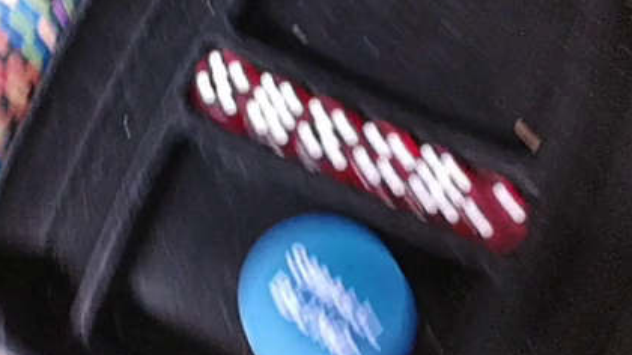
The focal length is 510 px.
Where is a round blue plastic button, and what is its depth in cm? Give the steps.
Position in the image: (327, 306)
Endpoints: (249, 348), (400, 272)
Apparent size = sqrt((400 - 249)^2 + (348 - 272)^2) = 169 px
True size ≈ 4.7 cm
Depth = focal length * true size / apparent size = 510 * 4.7 / 169 = 14.2 cm
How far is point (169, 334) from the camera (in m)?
0.140
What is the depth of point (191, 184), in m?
0.148
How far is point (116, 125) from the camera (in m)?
0.155
